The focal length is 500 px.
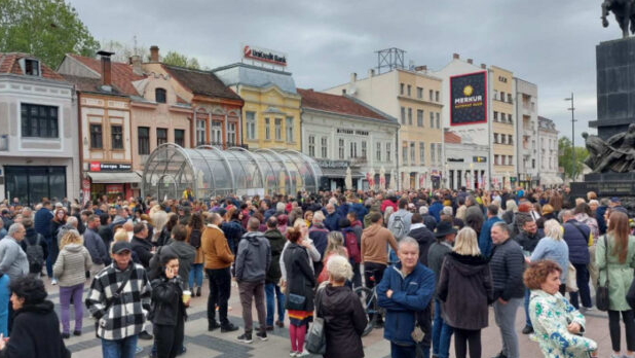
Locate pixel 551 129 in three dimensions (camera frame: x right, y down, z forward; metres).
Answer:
(35.33, -7.54, 76.71)

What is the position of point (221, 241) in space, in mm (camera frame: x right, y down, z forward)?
(-1493, 965, 7651)

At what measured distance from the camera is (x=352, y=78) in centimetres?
5424

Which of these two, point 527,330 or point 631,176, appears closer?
point 527,330

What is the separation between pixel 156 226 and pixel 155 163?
17207 millimetres

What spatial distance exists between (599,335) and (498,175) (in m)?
58.7

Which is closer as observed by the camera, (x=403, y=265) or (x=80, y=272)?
(x=403, y=265)

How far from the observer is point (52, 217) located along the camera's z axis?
485 inches

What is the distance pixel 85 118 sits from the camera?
28.1m

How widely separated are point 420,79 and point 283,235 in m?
46.7

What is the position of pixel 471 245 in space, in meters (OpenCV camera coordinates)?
(1.65, 0.71, 5.40)

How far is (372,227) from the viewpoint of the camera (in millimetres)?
8099

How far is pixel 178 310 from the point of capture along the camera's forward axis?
553 cm

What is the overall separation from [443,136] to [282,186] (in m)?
30.7

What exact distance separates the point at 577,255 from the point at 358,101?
44143mm

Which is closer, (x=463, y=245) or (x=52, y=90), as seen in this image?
(x=463, y=245)

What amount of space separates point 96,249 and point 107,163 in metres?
21.7

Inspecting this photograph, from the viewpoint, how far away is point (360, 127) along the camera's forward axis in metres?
45.8

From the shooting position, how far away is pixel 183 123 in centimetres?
3298

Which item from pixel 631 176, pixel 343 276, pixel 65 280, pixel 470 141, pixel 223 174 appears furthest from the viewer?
pixel 470 141

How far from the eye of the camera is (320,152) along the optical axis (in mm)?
42152

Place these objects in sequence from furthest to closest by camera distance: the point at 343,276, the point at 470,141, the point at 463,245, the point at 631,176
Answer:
the point at 470,141
the point at 631,176
the point at 463,245
the point at 343,276

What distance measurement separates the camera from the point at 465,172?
58.5 m
